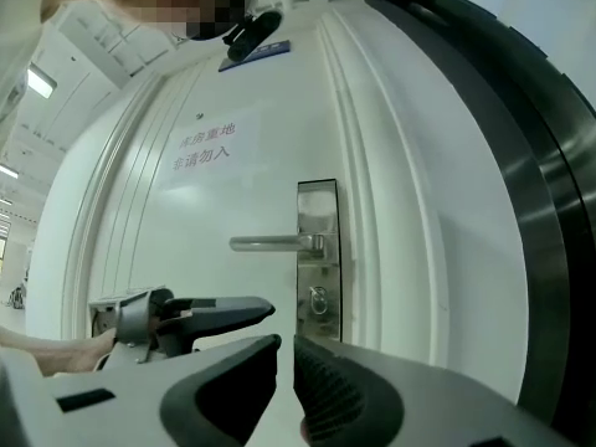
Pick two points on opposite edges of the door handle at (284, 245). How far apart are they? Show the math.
Physical size: about 13.0 cm
Opposite edges: (230, 245), (324, 245)
Apparent size = 324 - 230 = 94 px
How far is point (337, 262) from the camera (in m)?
0.272
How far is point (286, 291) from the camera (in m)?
0.292
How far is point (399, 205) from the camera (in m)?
0.231
